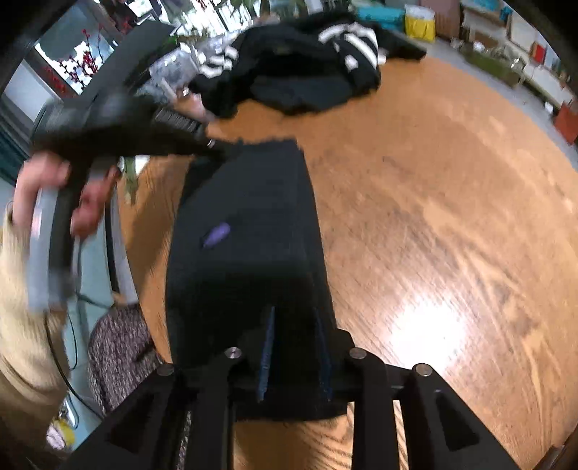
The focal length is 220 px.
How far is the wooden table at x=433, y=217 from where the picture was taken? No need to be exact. Around 181 mm.
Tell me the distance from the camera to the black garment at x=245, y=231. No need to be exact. The depth is 206 mm.
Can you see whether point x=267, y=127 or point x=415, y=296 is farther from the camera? Point x=267, y=127 is the farther one.
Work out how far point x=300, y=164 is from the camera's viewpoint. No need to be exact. It's roughly 236 mm from the lens.
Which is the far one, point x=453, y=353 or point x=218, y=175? Looks like point x=218, y=175.
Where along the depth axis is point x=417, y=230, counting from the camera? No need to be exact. Roughly 186 mm from the viewpoint.
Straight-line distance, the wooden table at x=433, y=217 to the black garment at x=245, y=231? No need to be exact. 185 mm or so.
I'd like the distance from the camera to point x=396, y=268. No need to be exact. 182 mm or so.
